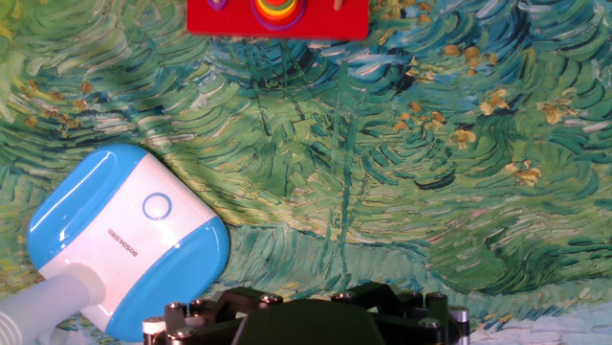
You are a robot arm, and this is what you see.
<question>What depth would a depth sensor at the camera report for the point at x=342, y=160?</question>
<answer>44.7 cm</answer>
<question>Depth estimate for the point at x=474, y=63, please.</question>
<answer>44.6 cm</answer>
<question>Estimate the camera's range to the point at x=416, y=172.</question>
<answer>44.9 cm</answer>
